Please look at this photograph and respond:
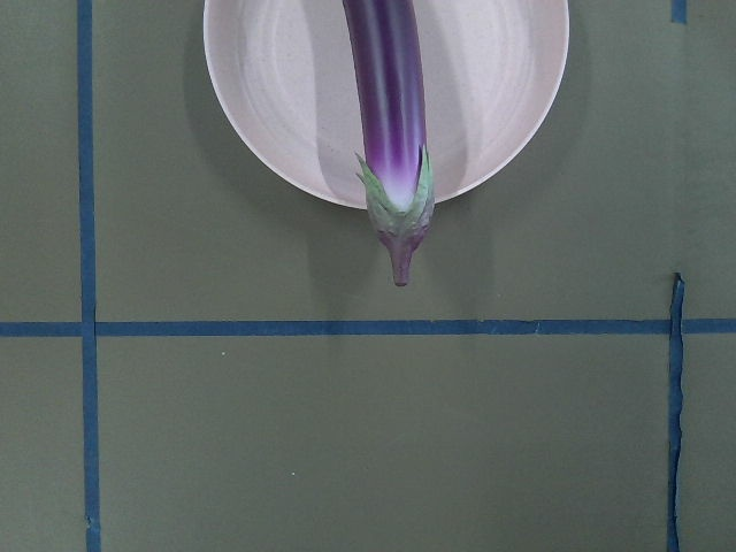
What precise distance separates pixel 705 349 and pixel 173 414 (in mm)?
370

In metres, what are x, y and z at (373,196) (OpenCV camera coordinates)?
(0.003, -0.047, 0.303)

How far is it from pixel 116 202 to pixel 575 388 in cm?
34.0

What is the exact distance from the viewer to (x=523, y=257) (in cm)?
36.6

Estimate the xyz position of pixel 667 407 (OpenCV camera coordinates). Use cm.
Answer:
(20.6, 8.9, 36.8)

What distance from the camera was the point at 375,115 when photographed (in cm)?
31.0

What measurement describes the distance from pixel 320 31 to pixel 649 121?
0.230m

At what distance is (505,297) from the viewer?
1.203 ft

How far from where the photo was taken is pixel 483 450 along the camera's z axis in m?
0.370

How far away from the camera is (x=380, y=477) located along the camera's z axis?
1.218ft

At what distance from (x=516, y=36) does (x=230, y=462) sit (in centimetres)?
34.8

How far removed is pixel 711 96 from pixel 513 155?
15.4 cm

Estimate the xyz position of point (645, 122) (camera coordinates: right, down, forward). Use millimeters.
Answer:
(188, -106, 363)

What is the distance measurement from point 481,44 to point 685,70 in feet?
0.463

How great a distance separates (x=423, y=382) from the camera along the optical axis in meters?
0.369

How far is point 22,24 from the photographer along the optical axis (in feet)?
1.193

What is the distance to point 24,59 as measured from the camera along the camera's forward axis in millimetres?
364

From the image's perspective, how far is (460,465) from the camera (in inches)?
14.59
